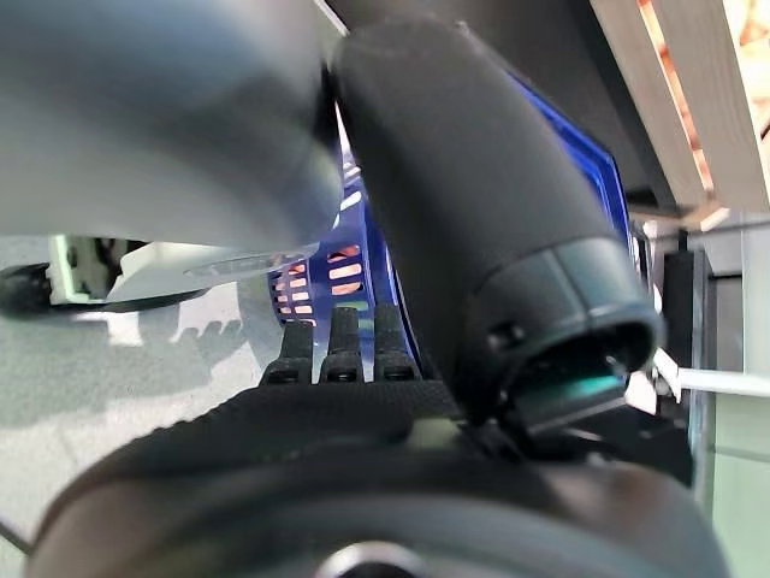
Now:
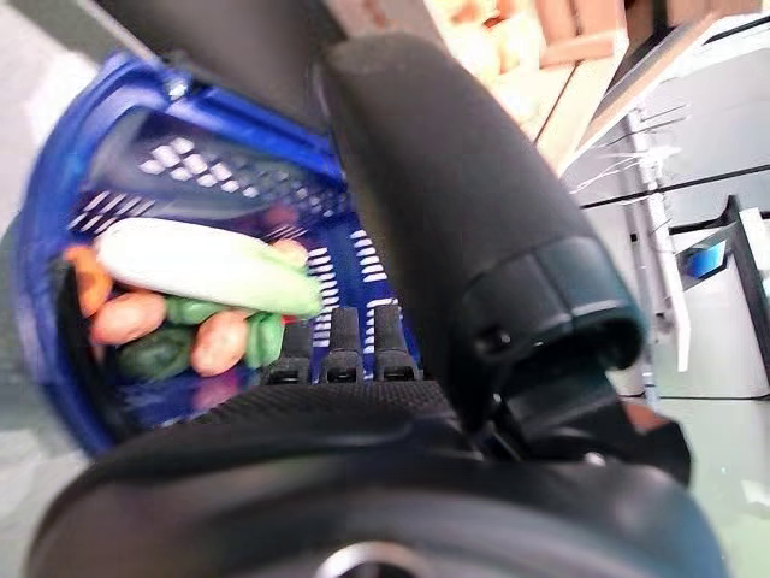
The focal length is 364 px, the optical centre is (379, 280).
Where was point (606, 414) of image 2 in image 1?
on the gripper
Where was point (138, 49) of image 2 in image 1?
hidden
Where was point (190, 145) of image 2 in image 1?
hidden
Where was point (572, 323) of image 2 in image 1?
on the gripper
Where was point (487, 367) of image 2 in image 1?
on the gripper
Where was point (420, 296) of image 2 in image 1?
on the gripper
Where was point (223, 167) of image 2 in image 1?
hidden
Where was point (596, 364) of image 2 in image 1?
on the gripper
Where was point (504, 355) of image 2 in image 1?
on the gripper
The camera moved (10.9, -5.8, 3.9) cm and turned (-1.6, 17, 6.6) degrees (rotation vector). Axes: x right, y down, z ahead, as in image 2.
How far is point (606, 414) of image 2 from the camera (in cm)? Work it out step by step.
In image 1: it moves with the camera, so can't triangulate
Estimated depth ≈ 5.7 cm
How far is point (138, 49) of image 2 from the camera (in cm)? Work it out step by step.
In image 1: hidden, so can't triangulate
Estimated depth ≈ 55.0 cm
